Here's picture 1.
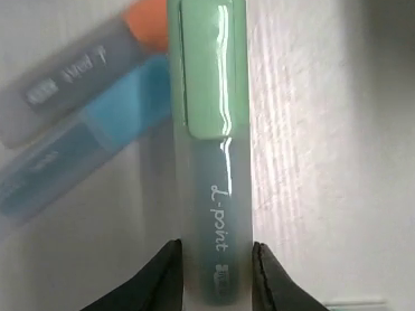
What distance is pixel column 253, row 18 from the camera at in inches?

roughly 8.7 in

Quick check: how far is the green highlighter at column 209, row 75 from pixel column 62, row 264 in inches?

roughly 5.5 in

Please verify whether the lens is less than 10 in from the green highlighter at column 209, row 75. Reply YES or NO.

YES

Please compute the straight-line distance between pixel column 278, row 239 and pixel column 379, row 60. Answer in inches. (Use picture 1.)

roughly 4.1 in

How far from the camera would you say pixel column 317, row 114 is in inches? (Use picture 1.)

roughly 8.8 in

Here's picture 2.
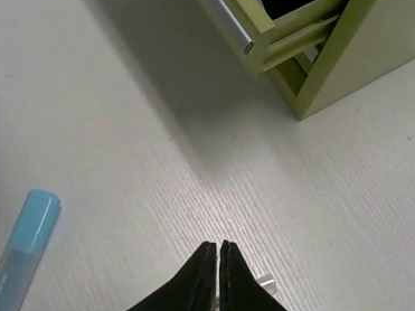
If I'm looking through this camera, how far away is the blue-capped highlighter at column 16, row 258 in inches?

roughly 12.1 in

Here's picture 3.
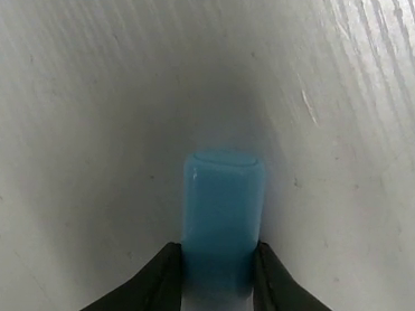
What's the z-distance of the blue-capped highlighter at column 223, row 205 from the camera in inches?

roughly 5.0 in

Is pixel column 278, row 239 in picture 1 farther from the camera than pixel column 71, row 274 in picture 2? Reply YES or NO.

NO

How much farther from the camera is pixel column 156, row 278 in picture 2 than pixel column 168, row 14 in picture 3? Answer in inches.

7.5 in

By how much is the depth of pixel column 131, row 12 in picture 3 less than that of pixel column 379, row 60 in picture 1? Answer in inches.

3.8 in

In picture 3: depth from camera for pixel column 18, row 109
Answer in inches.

roughly 5.6 in

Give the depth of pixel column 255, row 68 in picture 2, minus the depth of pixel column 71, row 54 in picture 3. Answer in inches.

5.3 in

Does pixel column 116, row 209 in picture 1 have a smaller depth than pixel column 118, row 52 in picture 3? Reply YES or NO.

NO

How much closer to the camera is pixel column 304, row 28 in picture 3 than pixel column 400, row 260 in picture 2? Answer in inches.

8.6 in

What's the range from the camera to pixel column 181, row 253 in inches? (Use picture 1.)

roughly 5.3 in

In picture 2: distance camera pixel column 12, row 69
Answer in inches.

roughly 14.7 in

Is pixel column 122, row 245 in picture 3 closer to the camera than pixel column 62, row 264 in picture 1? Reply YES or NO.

YES

